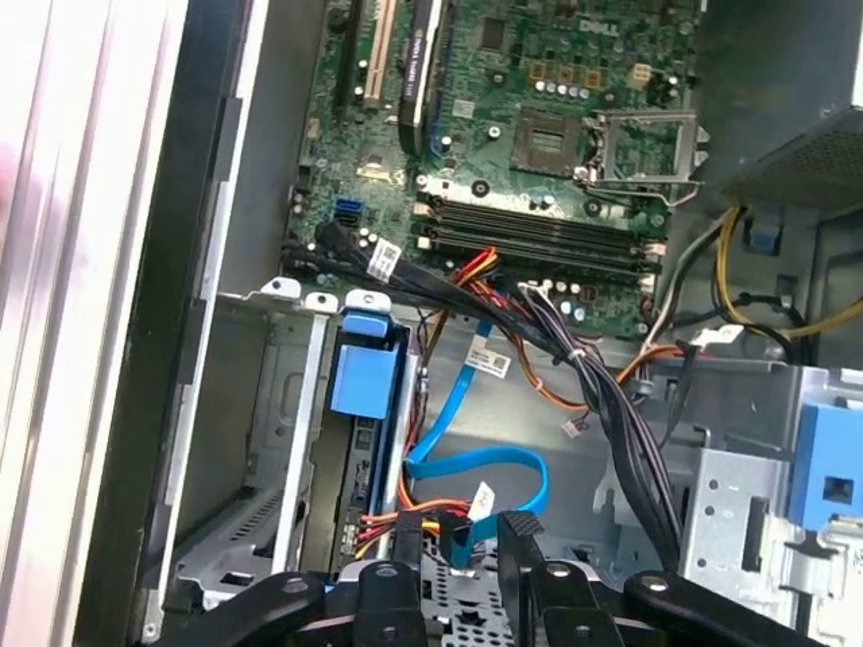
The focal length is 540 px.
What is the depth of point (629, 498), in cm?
23.9
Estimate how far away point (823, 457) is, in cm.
19.3
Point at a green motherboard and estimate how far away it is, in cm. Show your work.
Location: (522, 127)
Edges: (310, 106), (687, 175)
Span in pixels = sqrt((687 - 310)**2 + (175 - 106)**2) = 383 px
Actual span ~ 24.4 cm
Depth = focal length * actual span / span in pixels = 540 * 24.4 / 383 = 34.4 cm
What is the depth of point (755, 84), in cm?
28.3
